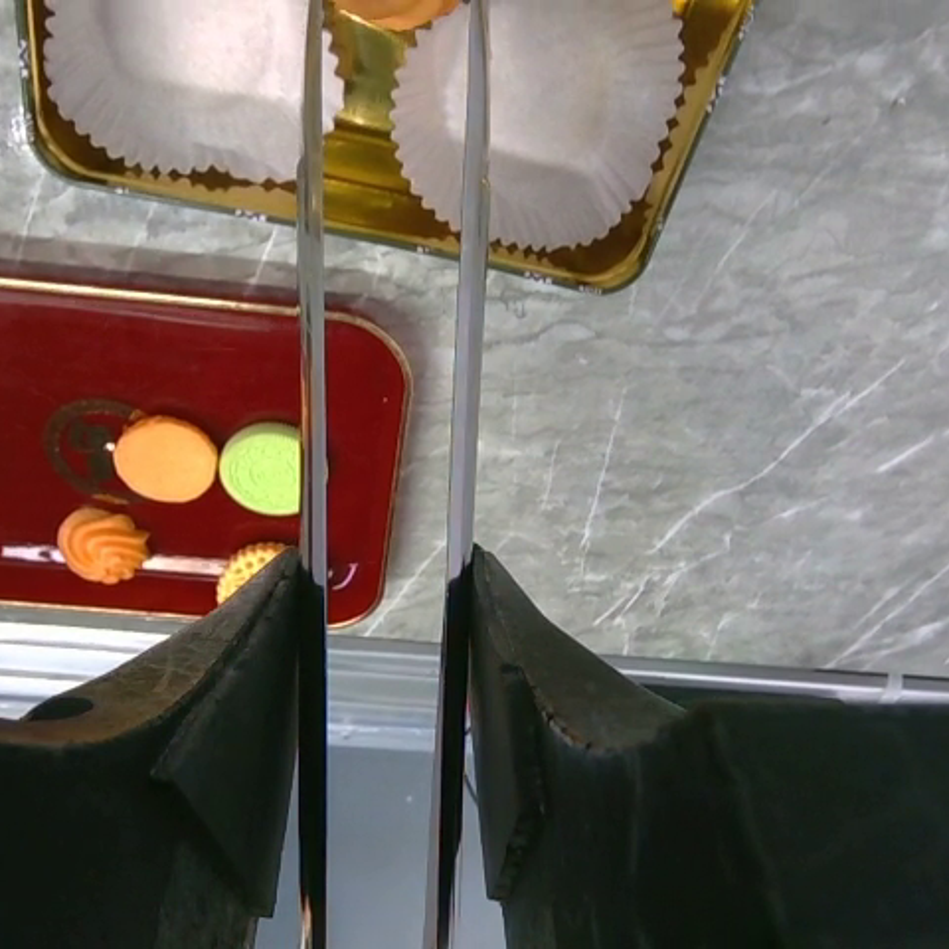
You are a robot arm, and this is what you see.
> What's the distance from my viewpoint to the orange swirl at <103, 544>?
Approximately 34.3 centimetres.
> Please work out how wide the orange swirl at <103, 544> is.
roughly 3.9 centimetres
